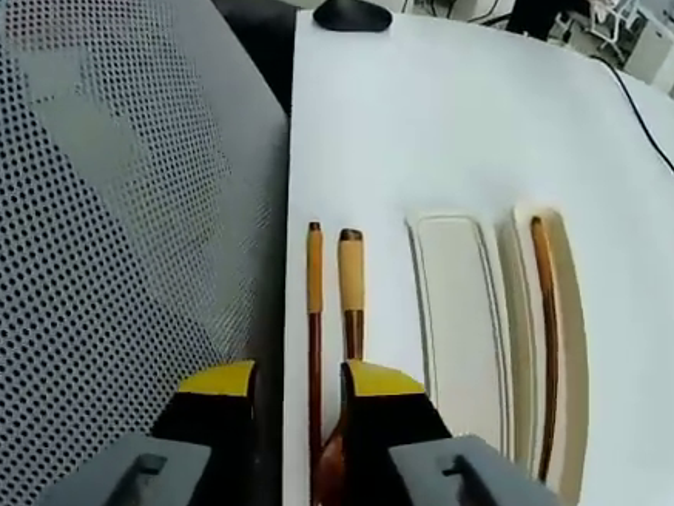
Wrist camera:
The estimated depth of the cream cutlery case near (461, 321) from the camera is 202 mm.
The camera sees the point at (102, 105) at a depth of 92 mm.
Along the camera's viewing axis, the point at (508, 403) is 180 mm out.
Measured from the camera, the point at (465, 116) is 282 mm away.
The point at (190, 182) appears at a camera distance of 147 mm.
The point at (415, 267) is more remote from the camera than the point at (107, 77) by 125 mm.
